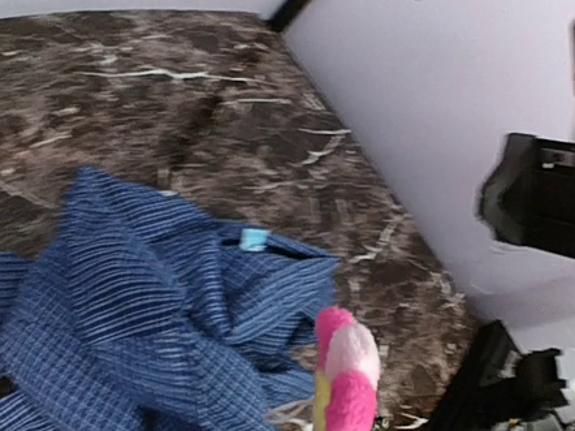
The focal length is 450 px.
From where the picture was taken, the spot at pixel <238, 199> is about 52.1 centimetres away.
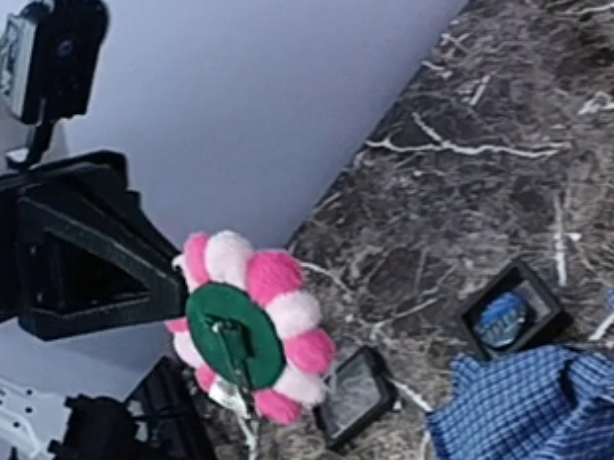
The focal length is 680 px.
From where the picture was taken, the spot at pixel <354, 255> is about 68.2 centimetres away.
